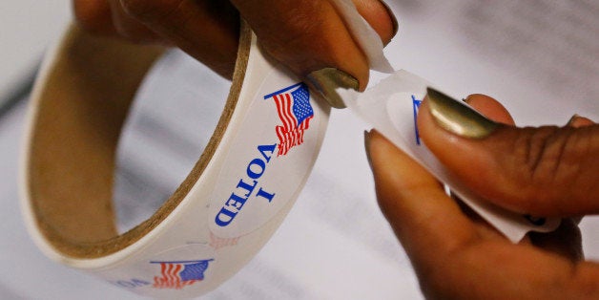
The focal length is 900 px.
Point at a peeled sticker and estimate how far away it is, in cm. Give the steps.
Position in the image: (403, 133)
Edges: (339, 89), (524, 234)
Span in pixels = √((524 − 339)² + (234 − 89)²) = 235 px
Actual span ≈ 6.2 cm
Depth = focal length × actual span ÷ span in pixels = 900 × 6.2 ÷ 235 = 23.7 cm
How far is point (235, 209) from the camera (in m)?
0.236
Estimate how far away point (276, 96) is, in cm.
23.4
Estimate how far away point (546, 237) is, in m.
0.238
